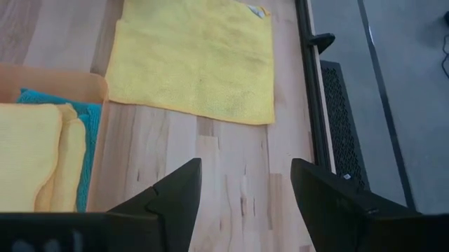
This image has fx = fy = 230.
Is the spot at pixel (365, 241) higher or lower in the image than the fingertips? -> Lower.
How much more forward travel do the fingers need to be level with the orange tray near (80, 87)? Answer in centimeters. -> 20.9
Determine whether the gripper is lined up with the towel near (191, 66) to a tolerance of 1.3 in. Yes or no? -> No.
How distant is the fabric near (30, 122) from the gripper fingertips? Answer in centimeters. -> 30.5
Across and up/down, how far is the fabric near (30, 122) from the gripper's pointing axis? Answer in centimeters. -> 25.3 left, 3.8 down
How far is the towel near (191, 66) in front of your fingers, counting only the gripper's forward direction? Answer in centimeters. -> 33.0
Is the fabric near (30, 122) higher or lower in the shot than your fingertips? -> Higher.
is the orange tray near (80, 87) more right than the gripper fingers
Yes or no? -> No.
